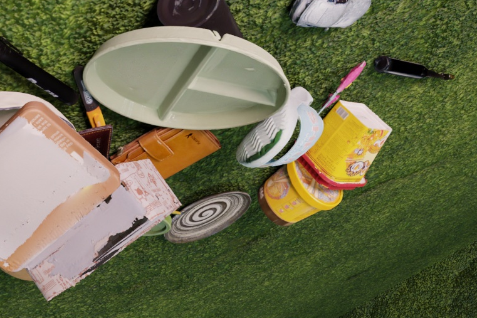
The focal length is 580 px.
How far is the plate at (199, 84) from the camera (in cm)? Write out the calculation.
Edge pixels: (83, 78), (287, 78)
Real size parallel to the image plane ≈ 22.8 cm
Apparent size = 287 - 83 = 204 px
Depth = focal length * real size / apparent size = 580 * 22.8 / 204 = 64.8 cm
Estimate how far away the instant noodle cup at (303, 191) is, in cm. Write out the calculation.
Edge pixels: (270, 219), (342, 190)
Real size parallel to the image plane ≈ 14.1 cm
Apparent size = sqrt((342 - 270)^2 + (219 - 190)^2) = 78 px
Depth = focal length * real size / apparent size = 580 * 14.1 / 78 = 104.8 cm
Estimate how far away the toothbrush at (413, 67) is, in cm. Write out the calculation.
Edge pixels: (373, 62), (454, 76)
Real size parallel to the image plane ≈ 13.3 cm
Apparent size = sqrt((454 - 373)^2 + (76 - 62)^2) = 82 px
Depth = focal length * real size / apparent size = 580 * 13.3 / 82 = 94.1 cm
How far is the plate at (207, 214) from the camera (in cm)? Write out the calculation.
Edge pixels: (164, 236), (251, 198)
Real size parallel to the image plane ≈ 17.9 cm
Apparent size = sqrt((251 - 164)^2 + (236 - 198)^2) = 95 px
Depth = focal length * real size / apparent size = 580 * 17.9 / 95 = 109.3 cm
